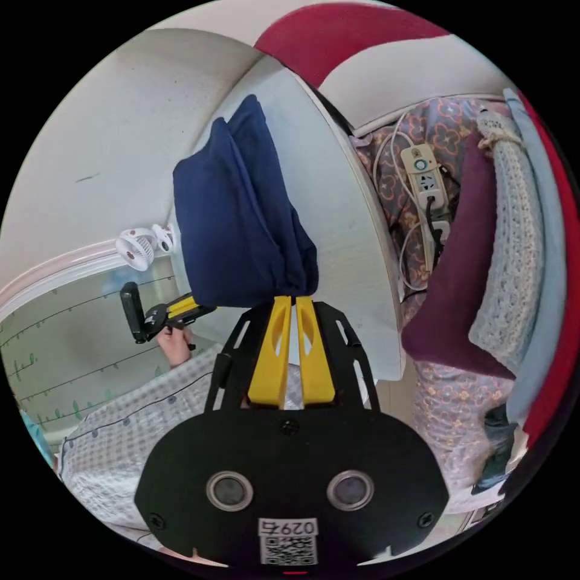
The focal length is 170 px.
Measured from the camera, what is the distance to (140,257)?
0.448 m

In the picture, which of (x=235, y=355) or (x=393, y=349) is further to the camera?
(x=393, y=349)

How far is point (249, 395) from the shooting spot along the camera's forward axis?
0.059 meters

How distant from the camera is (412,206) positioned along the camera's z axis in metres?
0.264

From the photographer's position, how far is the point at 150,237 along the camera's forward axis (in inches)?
18.32

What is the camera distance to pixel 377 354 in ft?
0.519

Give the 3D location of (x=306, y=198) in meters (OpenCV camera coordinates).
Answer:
(0.016, -0.106, 0.171)

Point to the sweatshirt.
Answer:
[241,223]

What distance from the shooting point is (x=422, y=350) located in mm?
112

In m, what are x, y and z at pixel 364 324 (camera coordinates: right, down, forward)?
(0.075, 0.030, 0.161)

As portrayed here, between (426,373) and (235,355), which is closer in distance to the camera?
(235,355)

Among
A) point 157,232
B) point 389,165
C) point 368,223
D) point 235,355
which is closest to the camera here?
point 235,355

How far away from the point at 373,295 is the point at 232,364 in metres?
0.135

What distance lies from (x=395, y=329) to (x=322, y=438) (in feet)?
0.444

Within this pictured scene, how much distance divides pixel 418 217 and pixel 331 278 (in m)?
0.261

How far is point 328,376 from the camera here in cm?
6.5

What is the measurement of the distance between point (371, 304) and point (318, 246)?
82 millimetres

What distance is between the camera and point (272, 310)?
0.342 feet
